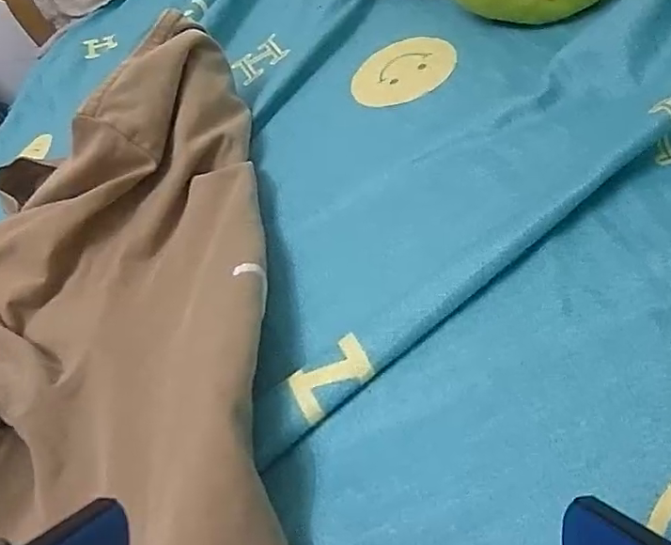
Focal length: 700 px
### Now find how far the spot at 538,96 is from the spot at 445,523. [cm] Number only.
21.0

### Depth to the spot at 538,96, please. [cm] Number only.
31.9

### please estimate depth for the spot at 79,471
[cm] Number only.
27.9

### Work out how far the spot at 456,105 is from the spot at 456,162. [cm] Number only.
5.0

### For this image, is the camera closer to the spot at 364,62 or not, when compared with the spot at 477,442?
Nope.

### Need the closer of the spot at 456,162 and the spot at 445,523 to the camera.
spot at 445,523

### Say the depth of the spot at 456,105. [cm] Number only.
34.5

